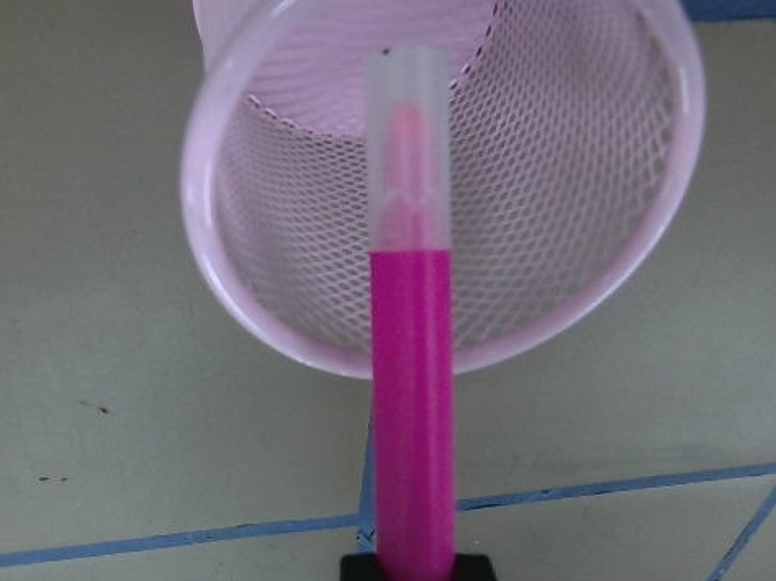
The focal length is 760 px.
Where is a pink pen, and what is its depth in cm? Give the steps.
Location: (408, 118)
Opposite edges: (373, 384), (452, 383)
Span in pixels = sqrt((452 - 373)**2 + (384 - 383)**2) = 79 px
Actual span ~ 1.5 cm
Depth = focal length * actual span / span in pixels = 760 * 1.5 / 79 = 14.4 cm
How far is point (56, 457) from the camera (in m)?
0.302
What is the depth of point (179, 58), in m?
0.205
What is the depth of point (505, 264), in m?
0.173
